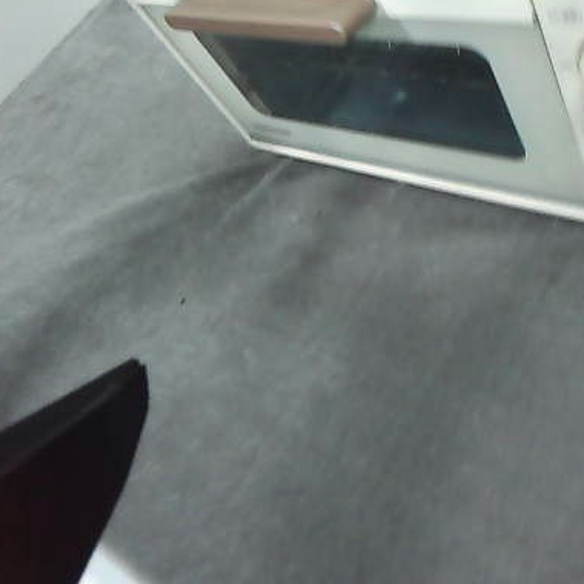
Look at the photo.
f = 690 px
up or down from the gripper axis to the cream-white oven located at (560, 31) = up
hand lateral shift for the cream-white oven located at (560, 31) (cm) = 6.9 right
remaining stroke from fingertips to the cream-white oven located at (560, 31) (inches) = 7.1
